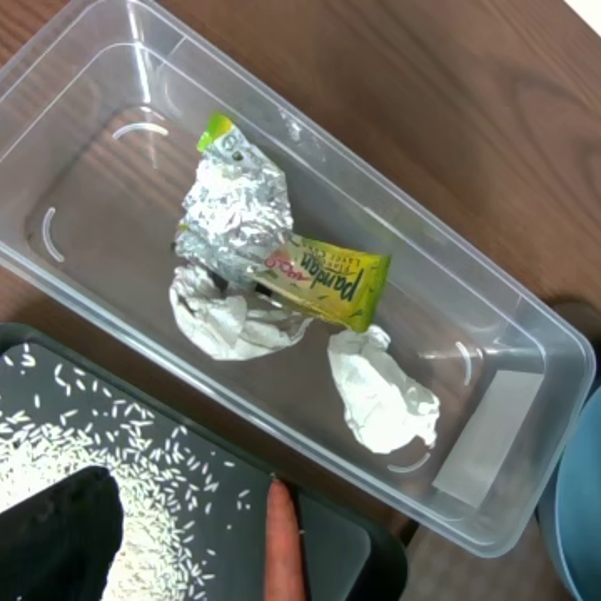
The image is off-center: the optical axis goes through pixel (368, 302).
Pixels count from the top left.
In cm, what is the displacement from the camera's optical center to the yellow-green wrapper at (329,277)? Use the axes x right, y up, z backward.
(-2.3, 1.4, -32.2)
